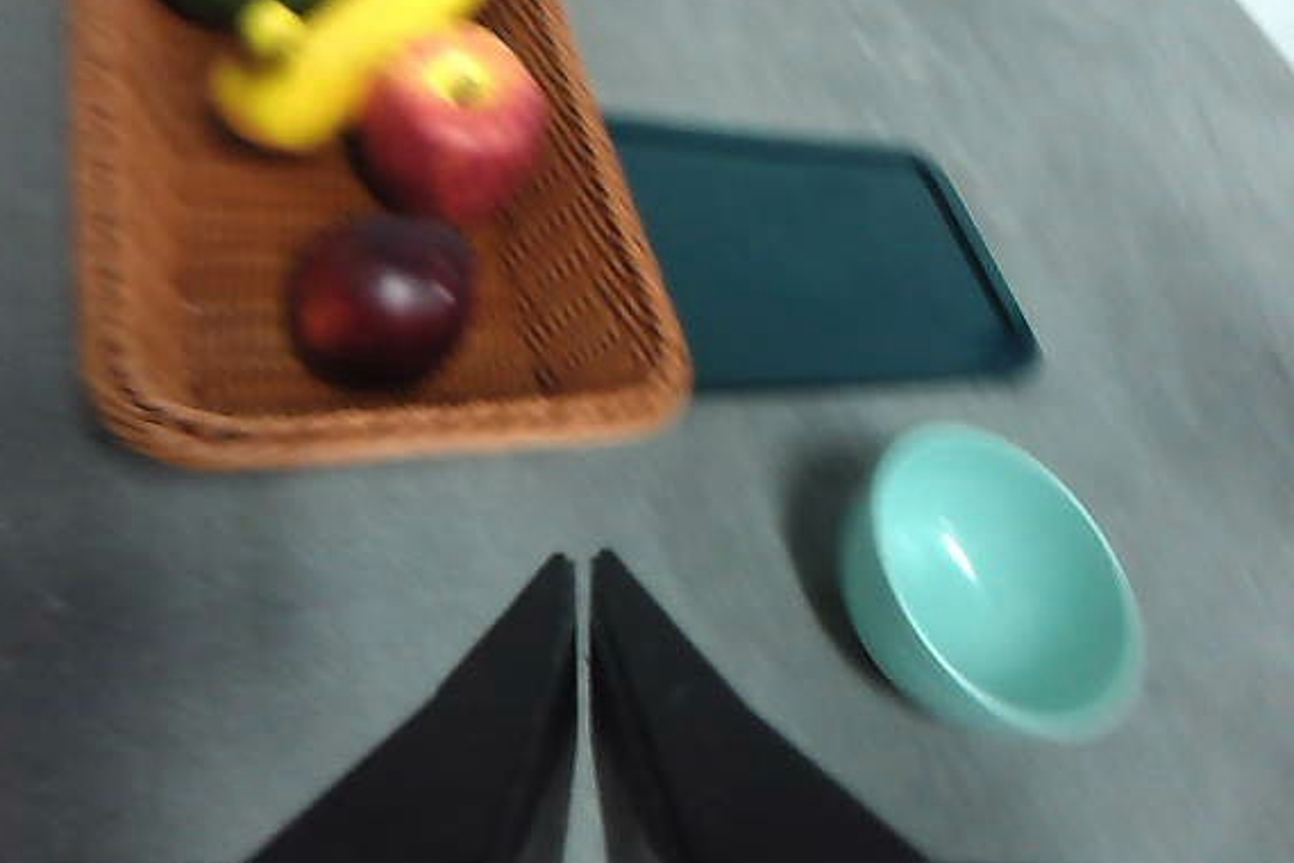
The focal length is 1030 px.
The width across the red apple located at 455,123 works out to 8 centimeters.
